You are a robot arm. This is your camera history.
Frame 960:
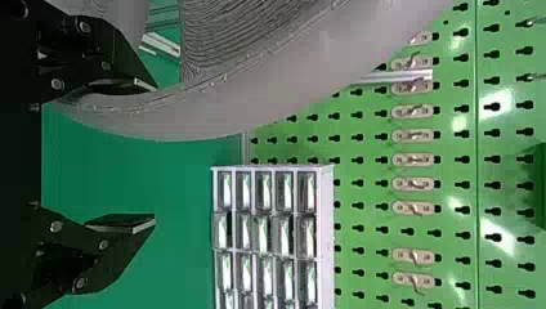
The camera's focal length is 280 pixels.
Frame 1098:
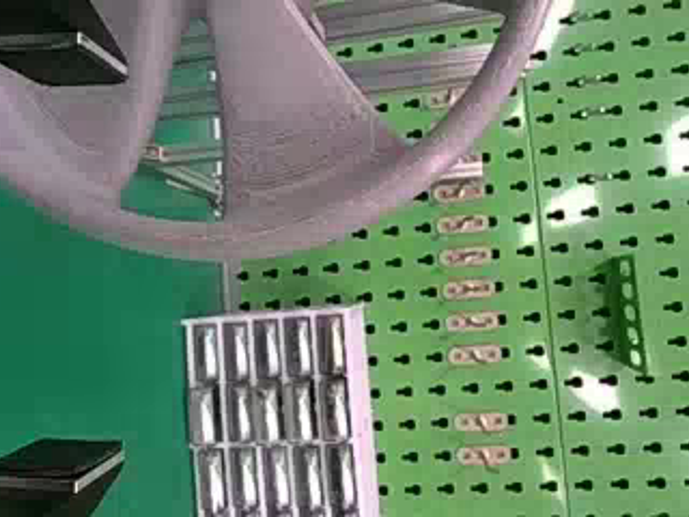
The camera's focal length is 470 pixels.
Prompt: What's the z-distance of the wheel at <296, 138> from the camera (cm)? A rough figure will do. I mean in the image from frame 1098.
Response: Approx. 21 cm

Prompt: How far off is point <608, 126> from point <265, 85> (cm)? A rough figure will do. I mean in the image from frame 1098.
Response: Approx. 66 cm

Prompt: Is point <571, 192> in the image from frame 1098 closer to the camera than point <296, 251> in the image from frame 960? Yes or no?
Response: No

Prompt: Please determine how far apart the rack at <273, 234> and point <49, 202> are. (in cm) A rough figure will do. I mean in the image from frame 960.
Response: Approx. 33 cm

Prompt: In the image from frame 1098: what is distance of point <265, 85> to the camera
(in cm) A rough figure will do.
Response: Approx. 20 cm

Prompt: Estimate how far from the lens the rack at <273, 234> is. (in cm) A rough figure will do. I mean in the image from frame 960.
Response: Approx. 50 cm

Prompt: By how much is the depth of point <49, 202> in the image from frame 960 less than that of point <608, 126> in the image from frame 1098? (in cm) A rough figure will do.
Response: 39 cm

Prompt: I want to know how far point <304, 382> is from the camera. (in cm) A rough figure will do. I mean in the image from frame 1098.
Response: Approx. 57 cm

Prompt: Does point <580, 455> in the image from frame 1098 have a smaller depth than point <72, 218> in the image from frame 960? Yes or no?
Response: No

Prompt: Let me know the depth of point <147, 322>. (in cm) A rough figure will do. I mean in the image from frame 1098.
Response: Approx. 54 cm

